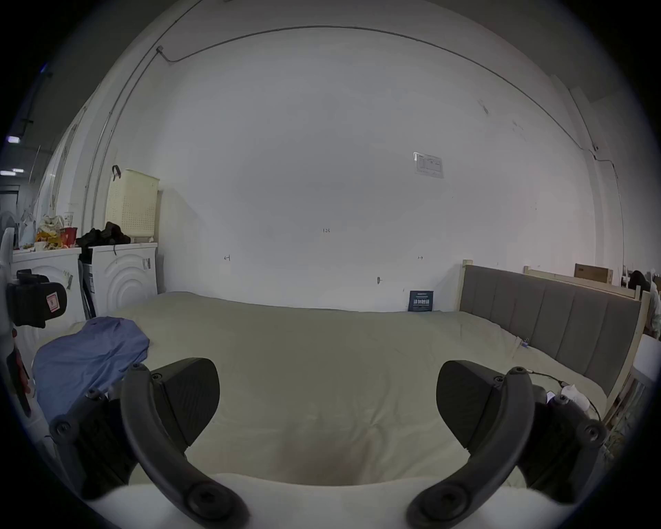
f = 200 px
Is pixel x=396, y=273 more than 87 cm from where the picture was taken? Return a boolean.
true
Give the depth of pixel x=208, y=251 relative to the camera.
Looks like 116.2 cm.
Quick one: depth of pixel x=434, y=301?
It's roughly 118.6 cm from the lens.
How far from the camera would you say pixel x=349, y=136 is?
It's 109.2 cm away.
Could you estimate how far pixel x=423, y=309 is from the camera?
That's 118.8 cm.
Need depth of pixel x=253, y=226 from the camera.
Depth: 114.8 cm.
From the viewpoint of this shot, is pixel x=426, y=146 under 170 cm away? Return a boolean.
true
